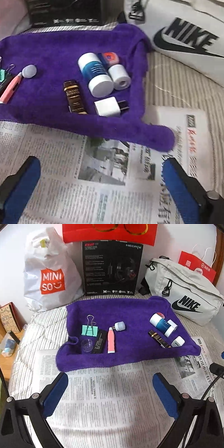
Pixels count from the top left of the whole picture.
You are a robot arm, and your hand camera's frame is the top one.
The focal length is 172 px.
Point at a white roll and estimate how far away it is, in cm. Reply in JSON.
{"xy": [119, 76], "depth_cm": 25.3}
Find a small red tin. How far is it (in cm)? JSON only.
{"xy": [111, 58], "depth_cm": 29.2}
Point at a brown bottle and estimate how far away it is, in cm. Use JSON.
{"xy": [74, 96], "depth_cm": 26.0}
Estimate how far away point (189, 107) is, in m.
0.251
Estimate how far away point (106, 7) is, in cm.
40.1
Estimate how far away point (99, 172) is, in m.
0.208
